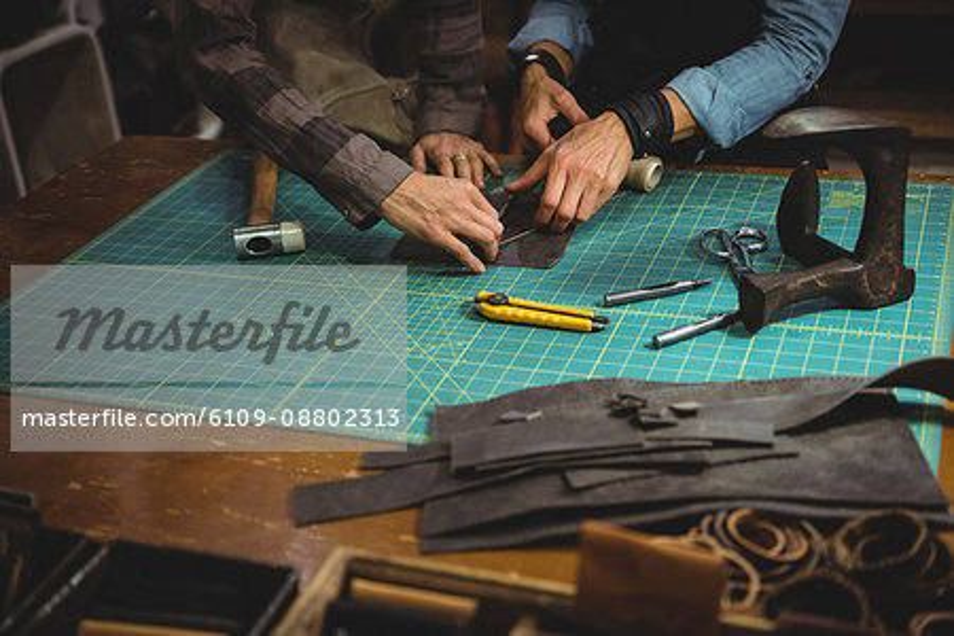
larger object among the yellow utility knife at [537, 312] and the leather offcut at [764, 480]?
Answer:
The leather offcut is the larger one.
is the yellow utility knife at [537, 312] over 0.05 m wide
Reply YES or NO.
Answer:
NO
